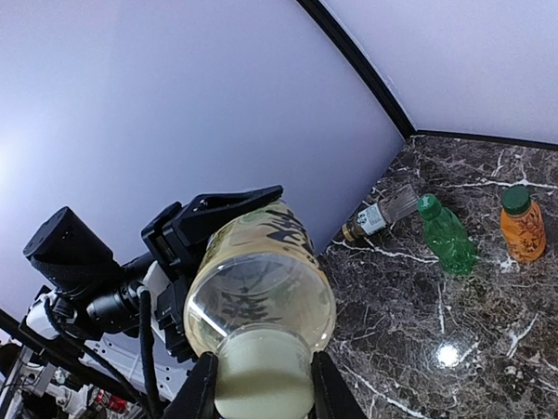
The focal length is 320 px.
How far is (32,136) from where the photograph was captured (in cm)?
47.8

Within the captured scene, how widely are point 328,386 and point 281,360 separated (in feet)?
0.049

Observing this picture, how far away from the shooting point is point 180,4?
21.02 inches

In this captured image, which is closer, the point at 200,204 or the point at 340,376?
the point at 340,376

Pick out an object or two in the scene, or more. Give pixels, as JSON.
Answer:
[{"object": "clear bottle", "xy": [377, 217]}]

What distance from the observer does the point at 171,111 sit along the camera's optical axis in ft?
1.911

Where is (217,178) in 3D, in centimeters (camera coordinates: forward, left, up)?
(65.1, 12.7, 6.4)

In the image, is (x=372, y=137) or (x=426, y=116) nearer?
(x=426, y=116)

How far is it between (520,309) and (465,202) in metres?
0.238

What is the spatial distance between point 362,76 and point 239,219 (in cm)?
67.5

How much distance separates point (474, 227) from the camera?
18.77 inches

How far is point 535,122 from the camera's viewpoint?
0.448 metres

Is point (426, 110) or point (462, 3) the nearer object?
point (462, 3)

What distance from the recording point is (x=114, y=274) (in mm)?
242

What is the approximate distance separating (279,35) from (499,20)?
17.75 inches

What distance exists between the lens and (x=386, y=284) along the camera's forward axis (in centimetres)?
54.3

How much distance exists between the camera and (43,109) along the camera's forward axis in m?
0.477

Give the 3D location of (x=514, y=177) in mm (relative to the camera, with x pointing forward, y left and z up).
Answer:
(463, -424, 55)
